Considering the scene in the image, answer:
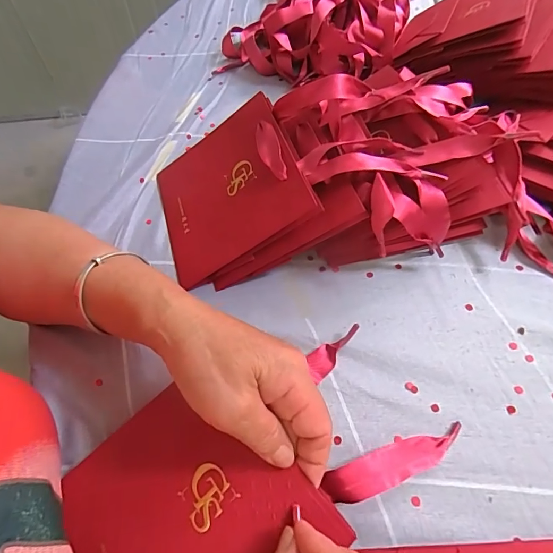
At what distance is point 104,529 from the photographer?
0.812ft

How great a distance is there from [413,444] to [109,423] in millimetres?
206

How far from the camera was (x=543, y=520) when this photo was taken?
10.78 inches

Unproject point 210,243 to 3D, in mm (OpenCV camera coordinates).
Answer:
(-58, -31, 332)

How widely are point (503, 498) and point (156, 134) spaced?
0.427 m

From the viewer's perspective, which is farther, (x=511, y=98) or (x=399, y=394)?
(x=511, y=98)

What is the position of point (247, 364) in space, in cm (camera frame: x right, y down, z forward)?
(-1.6, 4.4, 21.2)

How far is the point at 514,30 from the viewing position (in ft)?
1.220

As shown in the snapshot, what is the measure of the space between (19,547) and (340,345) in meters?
0.220

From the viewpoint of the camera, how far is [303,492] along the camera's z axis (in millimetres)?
238

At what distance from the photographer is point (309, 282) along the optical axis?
0.338 m

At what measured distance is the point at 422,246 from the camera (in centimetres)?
35.0

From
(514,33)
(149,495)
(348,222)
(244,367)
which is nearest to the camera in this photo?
(244,367)

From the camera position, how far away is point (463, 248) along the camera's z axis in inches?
14.11

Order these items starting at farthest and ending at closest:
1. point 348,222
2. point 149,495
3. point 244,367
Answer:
1. point 348,222
2. point 149,495
3. point 244,367

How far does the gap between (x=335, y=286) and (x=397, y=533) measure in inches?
6.48

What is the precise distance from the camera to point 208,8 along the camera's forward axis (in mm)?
548

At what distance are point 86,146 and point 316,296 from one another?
303mm

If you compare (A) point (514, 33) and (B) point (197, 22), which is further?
(B) point (197, 22)

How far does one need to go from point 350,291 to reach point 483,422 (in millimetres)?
124

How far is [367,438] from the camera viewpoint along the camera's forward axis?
0.949 ft

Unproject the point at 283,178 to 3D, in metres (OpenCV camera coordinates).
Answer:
(0.005, -0.078, 0.299)

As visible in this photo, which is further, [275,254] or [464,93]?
[464,93]
